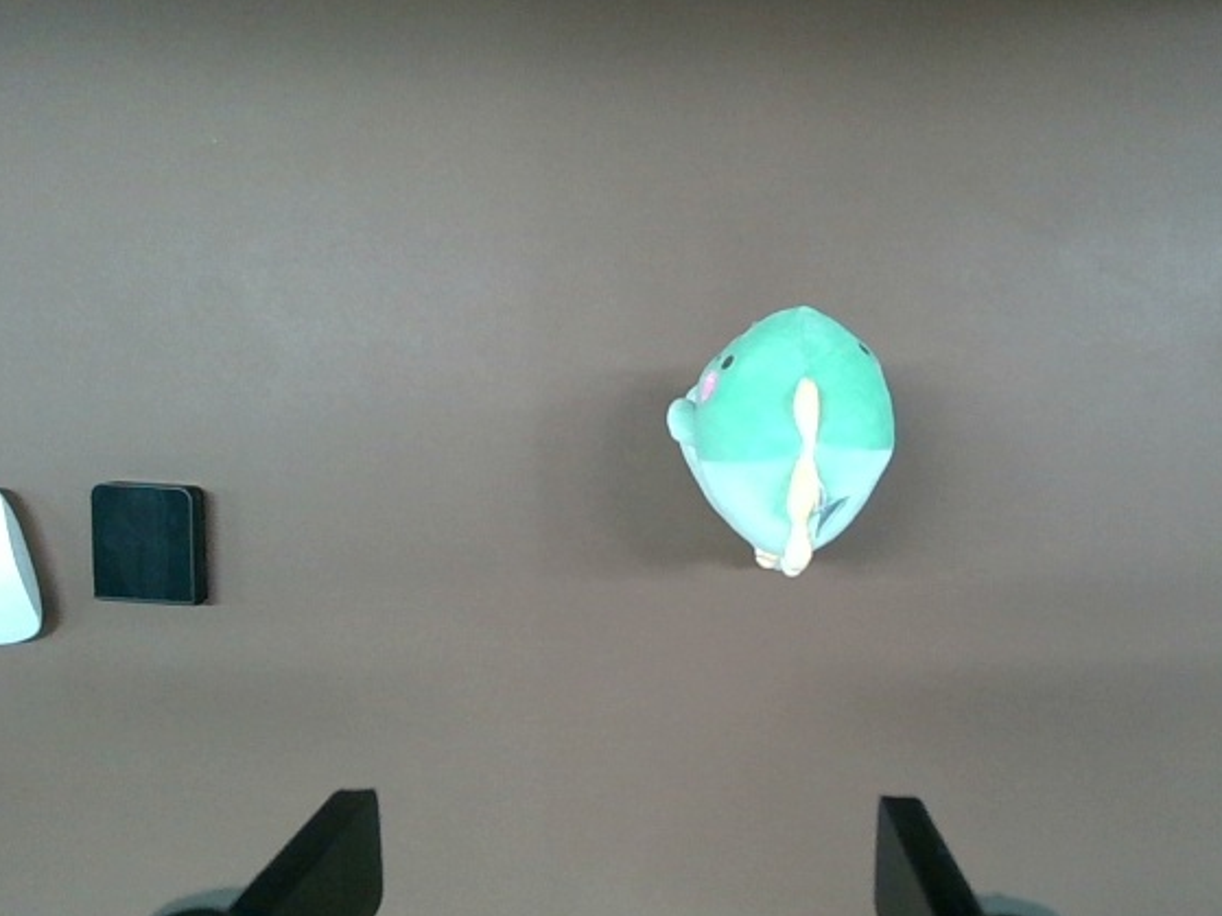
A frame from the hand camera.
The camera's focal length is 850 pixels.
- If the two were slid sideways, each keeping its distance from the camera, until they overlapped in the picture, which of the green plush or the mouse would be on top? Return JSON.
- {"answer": "the green plush"}
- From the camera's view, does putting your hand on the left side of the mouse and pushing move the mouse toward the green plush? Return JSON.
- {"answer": "yes"}
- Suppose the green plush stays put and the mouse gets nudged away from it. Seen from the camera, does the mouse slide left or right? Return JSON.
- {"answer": "left"}
